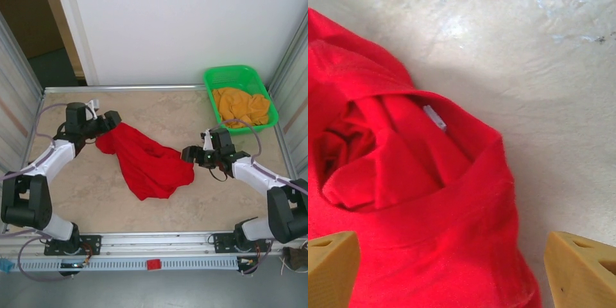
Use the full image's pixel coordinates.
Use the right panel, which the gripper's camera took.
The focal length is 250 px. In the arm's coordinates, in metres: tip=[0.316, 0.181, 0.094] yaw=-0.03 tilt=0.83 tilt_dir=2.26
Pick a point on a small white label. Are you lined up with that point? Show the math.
Small white label: at (434, 118)
Spot straight below the gripper: (510, 224)
Gap right in the picture ≈ -0.051 m
Gap up in the picture ≈ 0.066 m
Picture right, in the arm's axes = (cos(yaw), sin(yaw)) = (cos(-0.03), sin(-0.03)) = (1.000, -0.030)
Picture up, in the arm's axes = (-sin(yaw), cos(yaw)) = (0.030, 1.000)
Move = gap right × picture right + gap up × picture up = -0.051 × (1.000, -0.030) + 0.066 × (0.030, 1.000) = (-0.049, 0.068) m
Goal = tip + move = (0.316, 0.181) + (-0.049, 0.068) = (0.267, 0.249) m
Distance to move = √((-0.049)² + 0.068²) = 0.084 m
Lined up (within 0.02 m)? 0.084 ≥ 0.02, so no
